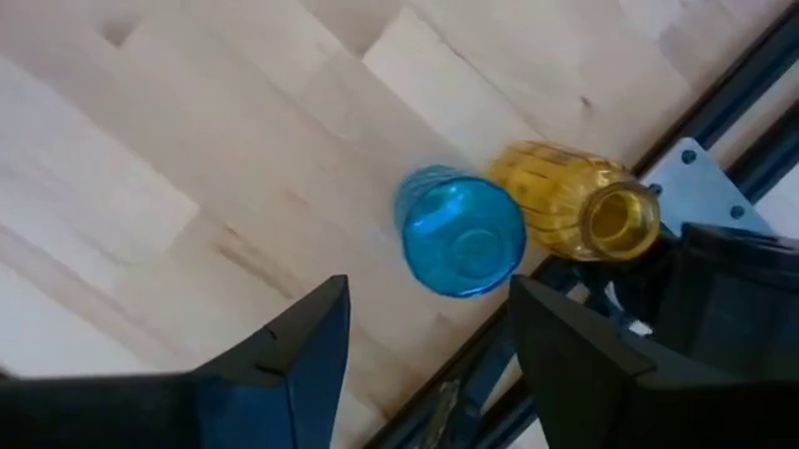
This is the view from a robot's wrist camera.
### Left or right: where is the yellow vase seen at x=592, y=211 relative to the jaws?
Right.

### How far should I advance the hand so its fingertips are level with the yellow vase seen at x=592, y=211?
Around 8.4 cm.

